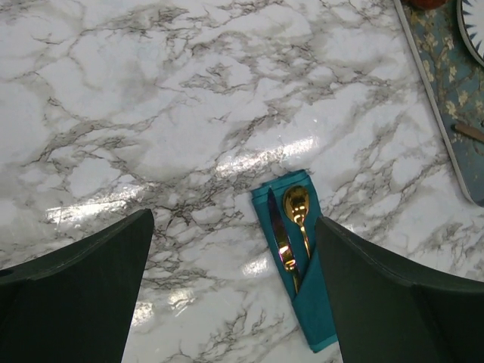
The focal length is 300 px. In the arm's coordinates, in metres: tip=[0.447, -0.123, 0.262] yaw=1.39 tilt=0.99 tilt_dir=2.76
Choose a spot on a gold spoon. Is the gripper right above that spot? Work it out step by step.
Gold spoon: pixel (296, 196)
Going straight down, the gripper lands at: (183, 214)
Error right in the picture ≈ 0.144 m
Error up in the picture ≈ 0.023 m
Picture right, in the arm's axes = (cos(yaw), sin(yaw)) = (cos(1.39), sin(1.39)) = (0.180, 0.984)
Picture up, in the arm's axes = (-sin(yaw), cos(yaw)) = (-0.984, 0.180)
Move = error right × picture right + error up × picture up = 0.144 × (0.180, 0.984) + 0.023 × (-0.984, 0.180) = (0.003, 0.146) m
Target = tip + move = (0.447, -0.123) + (0.003, 0.146) = (0.450, 0.023) m
Distance to move = √(0.003² + 0.146²) = 0.146 m
Lined up (within 0.02 m)? 0.146 ≥ 0.02, so no
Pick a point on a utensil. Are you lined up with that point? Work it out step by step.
Utensil: pixel (284, 249)
Going straight down, the gripper lands at: (183, 214)
Error right in the picture ≈ 0.134 m
Error up in the picture ≈ -0.048 m
Picture right, in the arm's axes = (cos(yaw), sin(yaw)) = (cos(1.39), sin(1.39)) = (0.180, 0.984)
Picture up, in the arm's axes = (-sin(yaw), cos(yaw)) = (-0.984, 0.180)
Move = error right × picture right + error up × picture up = 0.134 × (0.180, 0.984) + (-0.048) × (-0.984, 0.180) = (0.071, 0.123) m
Target = tip + move = (0.447, -0.123) + (0.071, 0.123) = (0.518, 0.000) m
Distance to move = √(0.071² + 0.123²) = 0.142 m
Lined up (within 0.02 m)? 0.142 ≥ 0.02, so no
